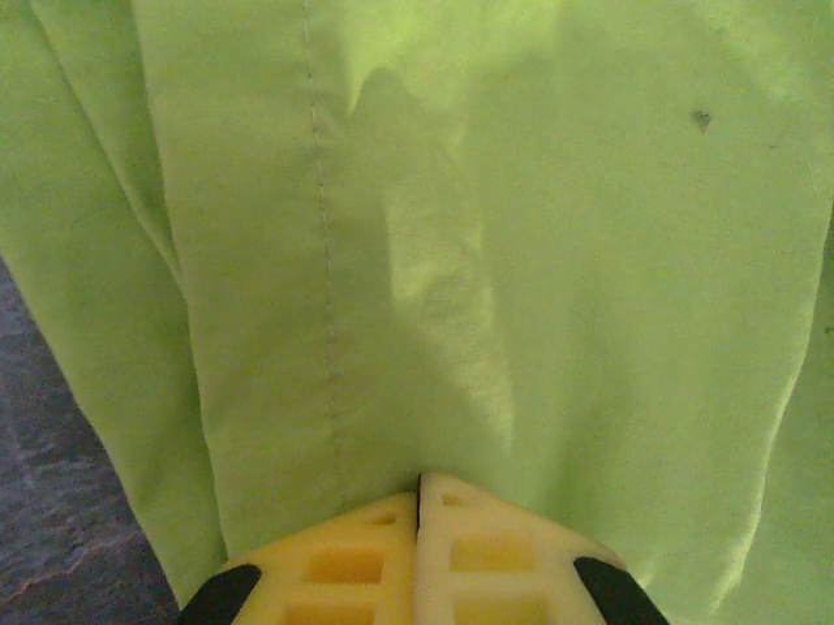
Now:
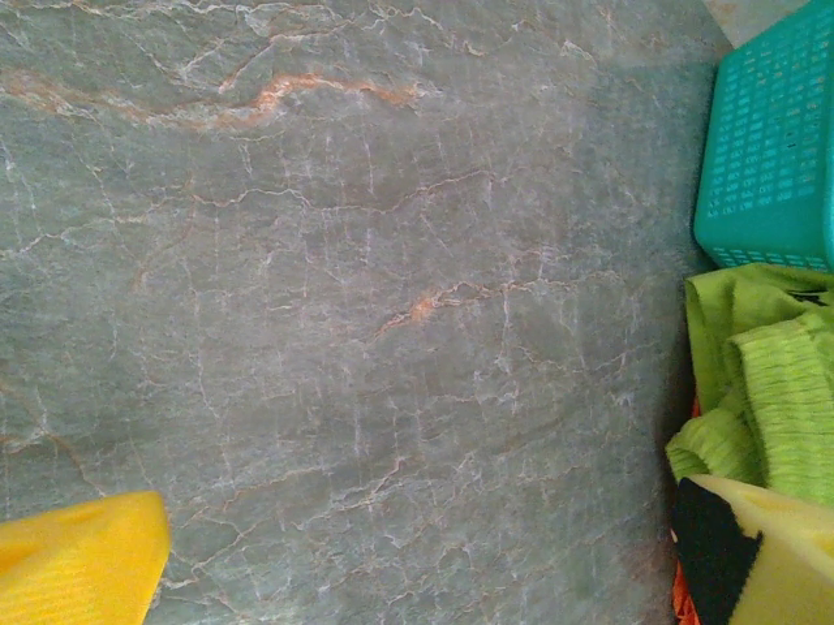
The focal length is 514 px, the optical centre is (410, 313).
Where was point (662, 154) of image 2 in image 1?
out of view
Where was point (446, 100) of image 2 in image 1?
out of view
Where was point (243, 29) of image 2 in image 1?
out of view
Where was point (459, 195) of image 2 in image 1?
out of view
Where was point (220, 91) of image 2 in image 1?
out of view
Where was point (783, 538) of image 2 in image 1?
on the gripper
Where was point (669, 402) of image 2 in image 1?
out of view
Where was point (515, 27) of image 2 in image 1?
out of view
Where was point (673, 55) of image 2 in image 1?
out of view
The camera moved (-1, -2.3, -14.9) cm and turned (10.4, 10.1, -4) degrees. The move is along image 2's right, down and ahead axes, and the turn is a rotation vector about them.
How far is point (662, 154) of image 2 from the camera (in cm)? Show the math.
Same point in image 1: out of view, so can't triangulate
Depth: about 41.2 cm
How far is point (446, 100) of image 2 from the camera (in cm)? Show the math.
Same point in image 1: out of view, so can't triangulate
Depth: about 25.7 cm
